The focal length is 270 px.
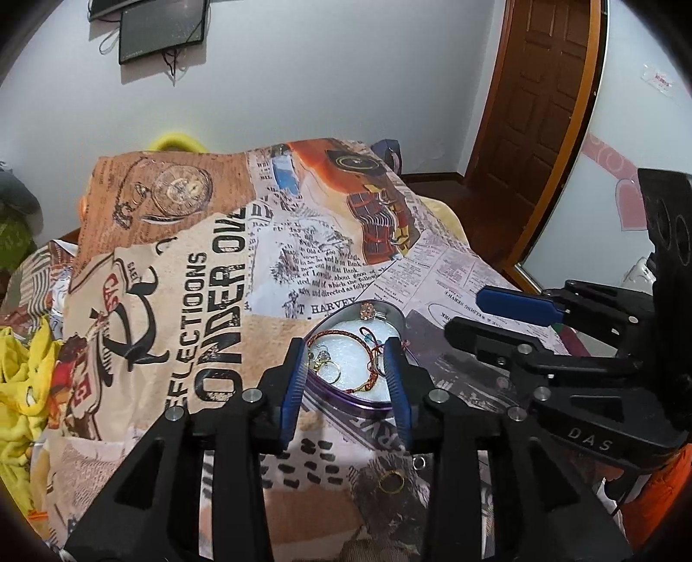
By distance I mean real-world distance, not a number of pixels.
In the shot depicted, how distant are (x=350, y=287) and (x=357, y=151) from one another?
0.51 m

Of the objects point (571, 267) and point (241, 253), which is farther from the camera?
point (571, 267)

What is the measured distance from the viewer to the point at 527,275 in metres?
1.10

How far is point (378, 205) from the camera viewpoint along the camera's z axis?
1.536 ft

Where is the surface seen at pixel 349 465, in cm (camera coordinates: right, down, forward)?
(0.2, 13.6, 15.9)

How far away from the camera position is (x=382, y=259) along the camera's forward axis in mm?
342

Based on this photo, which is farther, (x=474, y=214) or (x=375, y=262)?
(x=474, y=214)

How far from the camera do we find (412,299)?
282 mm

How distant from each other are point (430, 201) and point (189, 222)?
0.49m

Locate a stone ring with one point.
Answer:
(368, 310)

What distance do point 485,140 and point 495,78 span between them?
0.53m

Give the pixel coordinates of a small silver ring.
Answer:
(418, 464)

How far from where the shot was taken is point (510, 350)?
0.339 ft

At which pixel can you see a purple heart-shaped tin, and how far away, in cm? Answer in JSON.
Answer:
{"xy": [346, 396], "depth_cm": 17.7}

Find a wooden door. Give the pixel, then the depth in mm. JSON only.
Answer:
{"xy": [541, 108], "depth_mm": 1112}

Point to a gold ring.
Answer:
(392,481)

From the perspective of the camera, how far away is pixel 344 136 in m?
1.37

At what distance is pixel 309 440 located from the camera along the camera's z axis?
17.2 cm

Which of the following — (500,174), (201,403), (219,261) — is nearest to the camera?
(201,403)

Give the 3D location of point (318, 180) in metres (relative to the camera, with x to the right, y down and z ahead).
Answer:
(-0.061, -0.212, 0.545)

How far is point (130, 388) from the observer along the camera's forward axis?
15.1 centimetres

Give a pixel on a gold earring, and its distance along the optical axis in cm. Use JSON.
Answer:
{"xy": [331, 368], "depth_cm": 20.0}

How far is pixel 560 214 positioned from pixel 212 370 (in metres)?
1.29
